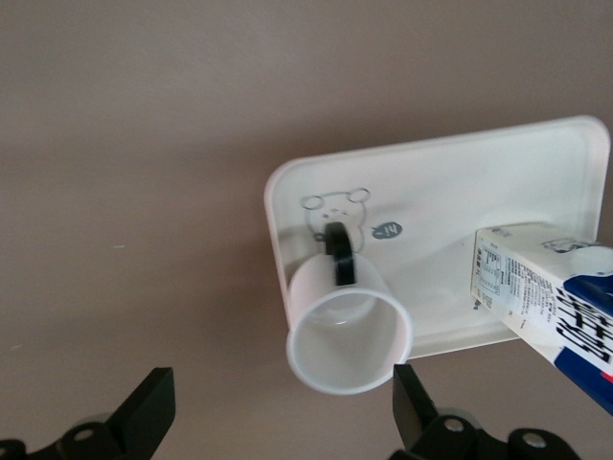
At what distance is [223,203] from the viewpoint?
0.323 metres

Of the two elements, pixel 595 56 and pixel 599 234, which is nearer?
pixel 595 56

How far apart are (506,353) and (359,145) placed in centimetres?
28.7

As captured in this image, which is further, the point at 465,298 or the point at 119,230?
the point at 465,298

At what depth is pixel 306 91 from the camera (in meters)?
0.299

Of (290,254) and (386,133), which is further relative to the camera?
(290,254)

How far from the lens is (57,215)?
0.312 m

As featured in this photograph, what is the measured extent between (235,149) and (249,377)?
0.233 metres

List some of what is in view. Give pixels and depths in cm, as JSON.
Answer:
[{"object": "cup", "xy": [350, 327], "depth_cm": 36.9}]

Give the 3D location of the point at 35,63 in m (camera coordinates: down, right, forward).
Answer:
(-0.127, -0.204, 0.274)

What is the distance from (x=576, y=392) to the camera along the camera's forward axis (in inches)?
17.26

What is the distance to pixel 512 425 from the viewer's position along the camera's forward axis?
447mm

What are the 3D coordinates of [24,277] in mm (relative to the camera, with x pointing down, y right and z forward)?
(39, -254, 327)

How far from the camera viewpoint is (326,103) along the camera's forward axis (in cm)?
30.4

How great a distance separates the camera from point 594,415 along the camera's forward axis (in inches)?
17.87

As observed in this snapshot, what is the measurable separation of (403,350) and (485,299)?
0.111 metres

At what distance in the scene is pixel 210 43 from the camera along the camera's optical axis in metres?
0.281

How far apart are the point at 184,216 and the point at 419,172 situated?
209mm
